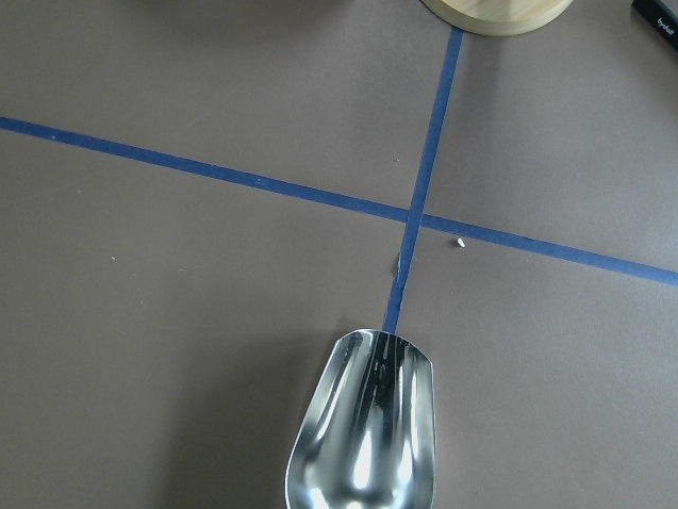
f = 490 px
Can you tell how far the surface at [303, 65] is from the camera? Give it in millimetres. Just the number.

390

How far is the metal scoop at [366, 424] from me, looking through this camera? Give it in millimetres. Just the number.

334

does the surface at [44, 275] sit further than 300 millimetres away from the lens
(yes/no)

yes

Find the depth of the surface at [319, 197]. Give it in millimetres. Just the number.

378

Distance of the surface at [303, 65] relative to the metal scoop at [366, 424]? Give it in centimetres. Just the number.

27.5

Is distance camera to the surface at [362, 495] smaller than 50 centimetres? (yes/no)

yes

